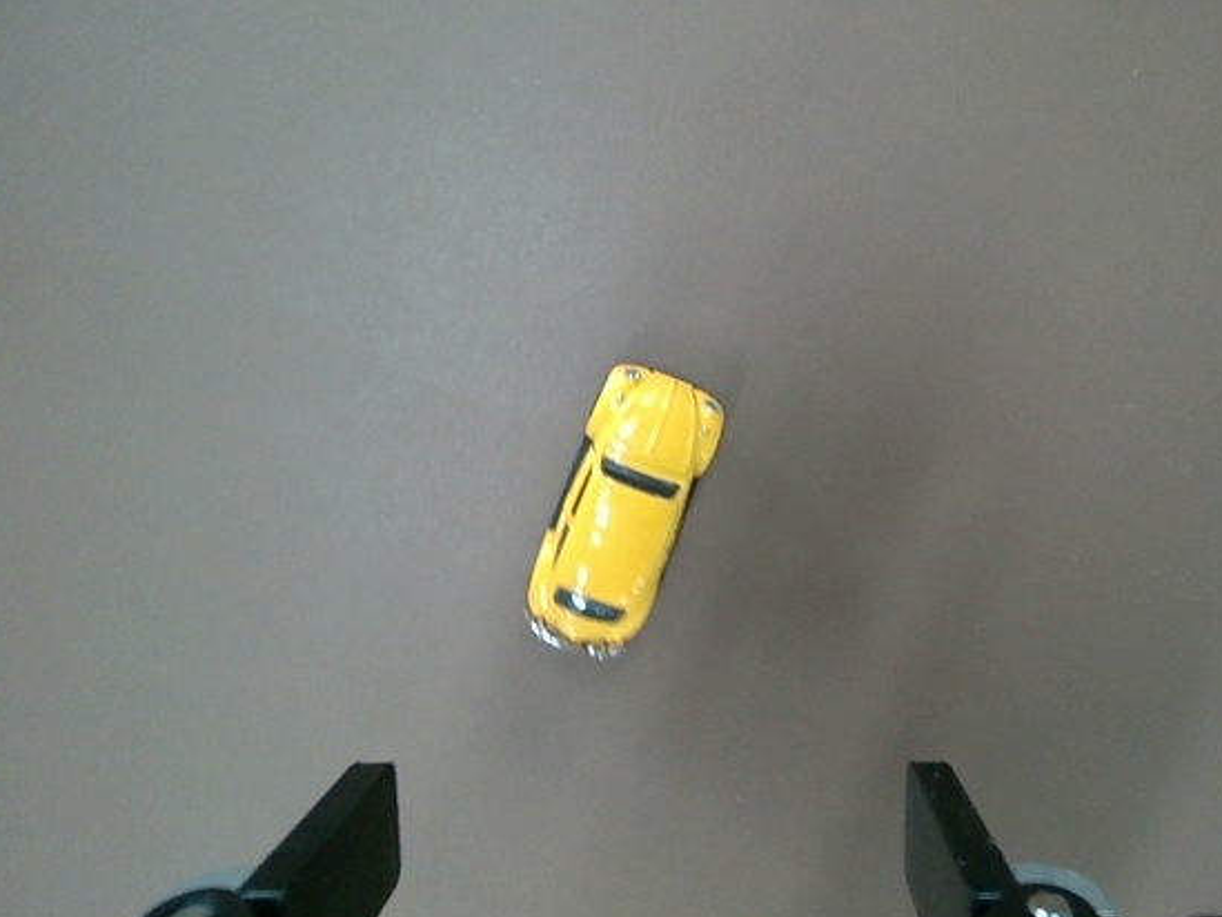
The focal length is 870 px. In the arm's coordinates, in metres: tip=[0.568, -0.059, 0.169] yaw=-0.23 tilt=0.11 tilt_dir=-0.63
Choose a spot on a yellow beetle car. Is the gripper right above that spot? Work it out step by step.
Yellow beetle car: at (653, 426)
Going straight down, the gripper lands at: (638, 573)
Error right in the image ≈ 0.007 m
Error up in the image ≈ 0.052 m
Image right, in the arm's axes = (cos(yaw), sin(yaw)) = (cos(-0.23), sin(-0.23)) = (0.974, -0.228)
Image up, in the arm's axes = (-sin(yaw), cos(yaw)) = (0.228, 0.974)
Move = error right · image right + error up · image up = 0.007 · (0.974, -0.228) + 0.052 · (0.228, 0.974) = (0.019, 0.049) m
New position = tip + move = (0.568, -0.059) + (0.019, 0.049) = (0.587, -0.010) m
Length of the move = √(0.019² + 0.049²) = 0.053 m
Lined up (within 0.02 m)? 0.053 ≥ 0.02, so no
